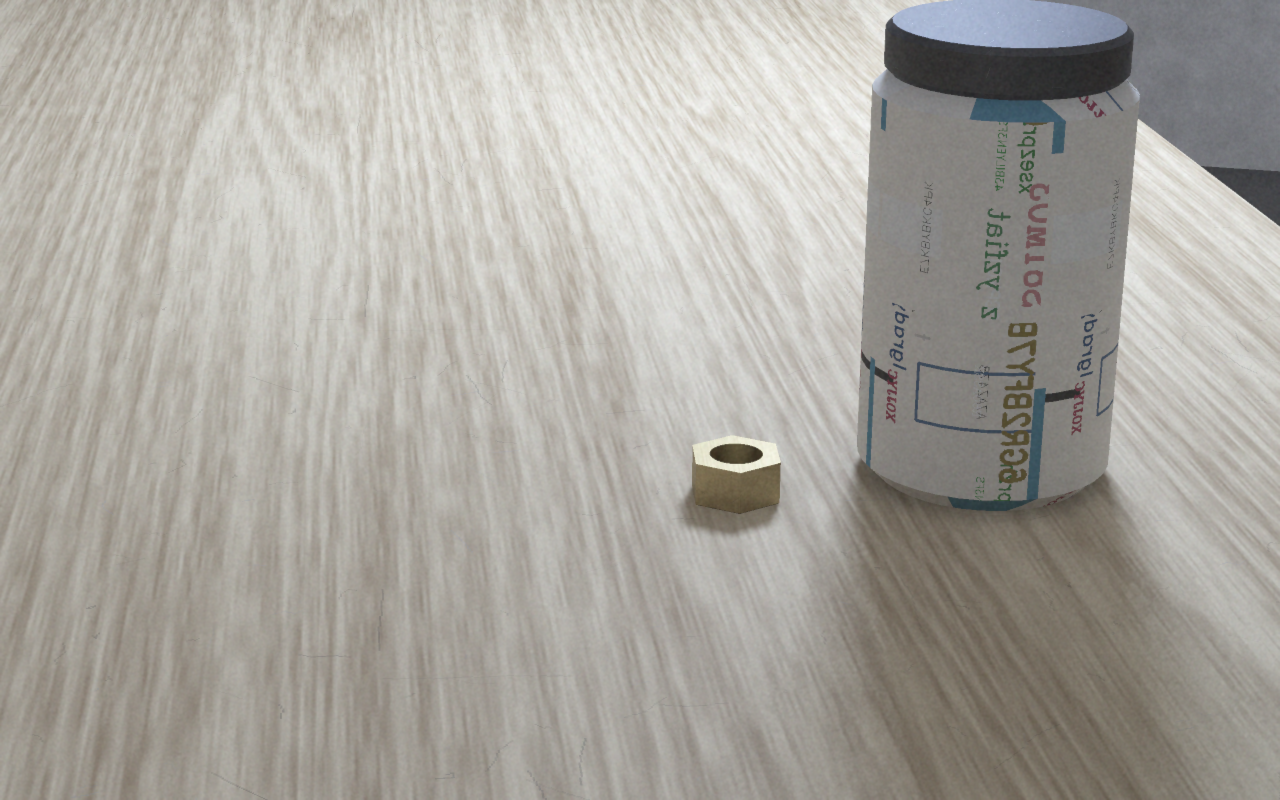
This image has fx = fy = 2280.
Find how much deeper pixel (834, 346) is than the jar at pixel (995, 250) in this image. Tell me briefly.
Roughly 170 mm farther from the camera.
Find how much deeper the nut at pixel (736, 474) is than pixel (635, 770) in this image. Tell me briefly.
Roughly 135 mm farther from the camera.
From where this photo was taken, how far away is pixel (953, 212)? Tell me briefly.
About 653 mm from the camera.
